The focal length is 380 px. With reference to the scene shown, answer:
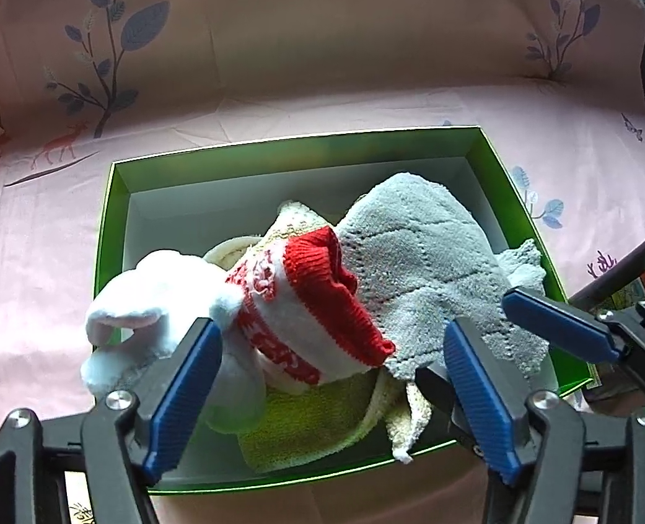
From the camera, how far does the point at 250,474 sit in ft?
0.665

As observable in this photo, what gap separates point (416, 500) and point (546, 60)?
1.811 ft

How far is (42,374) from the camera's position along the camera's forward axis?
21.6 centimetres

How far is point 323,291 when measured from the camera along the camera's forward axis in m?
0.146

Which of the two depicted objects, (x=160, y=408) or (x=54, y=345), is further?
(x=54, y=345)

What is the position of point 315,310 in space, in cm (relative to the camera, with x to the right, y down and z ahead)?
(-0.3, 1.9, 15.0)

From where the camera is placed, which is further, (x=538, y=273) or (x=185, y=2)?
(x=185, y=2)

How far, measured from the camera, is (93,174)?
0.978 feet

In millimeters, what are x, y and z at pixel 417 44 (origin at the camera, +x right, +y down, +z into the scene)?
(112, -255, 385)

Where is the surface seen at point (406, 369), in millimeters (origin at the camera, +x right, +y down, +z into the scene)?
(39, 51, 170)

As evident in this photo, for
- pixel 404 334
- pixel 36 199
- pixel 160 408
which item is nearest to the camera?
pixel 160 408

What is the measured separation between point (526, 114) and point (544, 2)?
0.583 feet

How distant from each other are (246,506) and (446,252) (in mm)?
197

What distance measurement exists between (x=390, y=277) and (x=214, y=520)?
7.45 inches

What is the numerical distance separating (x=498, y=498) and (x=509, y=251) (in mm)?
200

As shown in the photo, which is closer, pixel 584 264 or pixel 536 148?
pixel 584 264

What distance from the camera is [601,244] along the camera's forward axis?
1.003 feet

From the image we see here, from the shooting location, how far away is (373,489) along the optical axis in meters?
0.211

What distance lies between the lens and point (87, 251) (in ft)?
0.871

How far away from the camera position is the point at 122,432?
71 millimetres

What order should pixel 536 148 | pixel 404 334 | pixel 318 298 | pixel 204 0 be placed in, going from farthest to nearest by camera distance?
pixel 536 148 > pixel 204 0 > pixel 404 334 > pixel 318 298

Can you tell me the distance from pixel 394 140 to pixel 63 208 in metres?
0.288

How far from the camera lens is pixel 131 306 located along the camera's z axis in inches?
5.28
